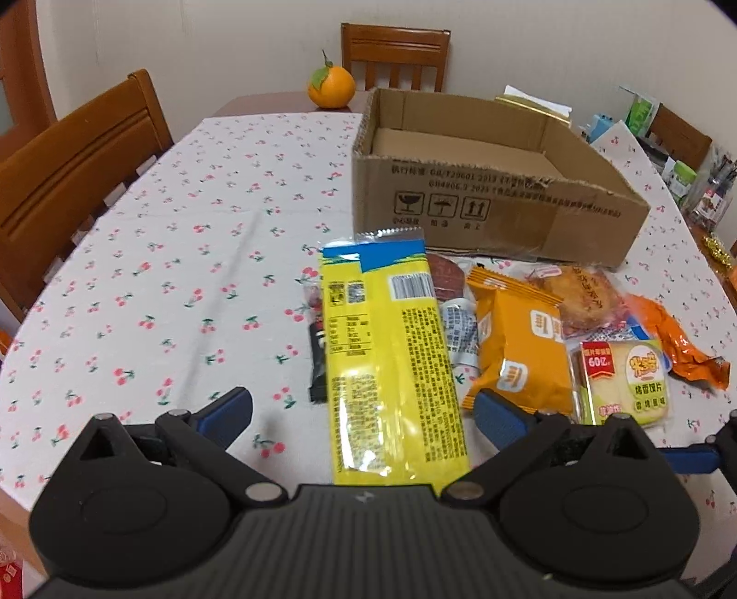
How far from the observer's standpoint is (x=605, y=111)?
3.331 feet

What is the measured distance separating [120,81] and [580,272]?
5.918 feet

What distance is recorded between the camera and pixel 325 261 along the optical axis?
20.6 centimetres

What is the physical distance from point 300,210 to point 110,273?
0.184 m

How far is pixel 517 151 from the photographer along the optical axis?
40.1cm

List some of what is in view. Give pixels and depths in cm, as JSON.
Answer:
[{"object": "green-labelled toast packet", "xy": [627, 383], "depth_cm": 15.9}, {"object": "cherry-print cloth", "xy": [161, 277], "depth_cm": 23.9}, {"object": "orange fruit", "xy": [330, 88], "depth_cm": 46.7}, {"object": "long yellow packet", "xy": [392, 360], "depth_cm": 16.9}, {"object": "orange packet", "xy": [521, 350], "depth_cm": 15.9}, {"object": "empty cardboard box", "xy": [498, 203], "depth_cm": 22.1}]

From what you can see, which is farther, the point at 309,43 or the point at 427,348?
the point at 309,43

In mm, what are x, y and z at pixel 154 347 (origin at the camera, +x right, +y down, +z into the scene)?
(-139, 25, 196)

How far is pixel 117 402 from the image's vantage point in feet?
0.550

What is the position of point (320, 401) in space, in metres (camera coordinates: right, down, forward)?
(-0.024, 0.050, 0.180)

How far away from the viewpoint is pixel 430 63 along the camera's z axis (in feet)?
3.181

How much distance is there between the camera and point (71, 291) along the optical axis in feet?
0.738

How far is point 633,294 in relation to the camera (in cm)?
24.1

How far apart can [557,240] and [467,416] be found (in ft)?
0.540

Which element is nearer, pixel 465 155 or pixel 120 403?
pixel 120 403

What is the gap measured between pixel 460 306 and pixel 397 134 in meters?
0.284

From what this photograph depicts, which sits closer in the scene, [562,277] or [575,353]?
[575,353]

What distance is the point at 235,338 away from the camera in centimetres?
20.5
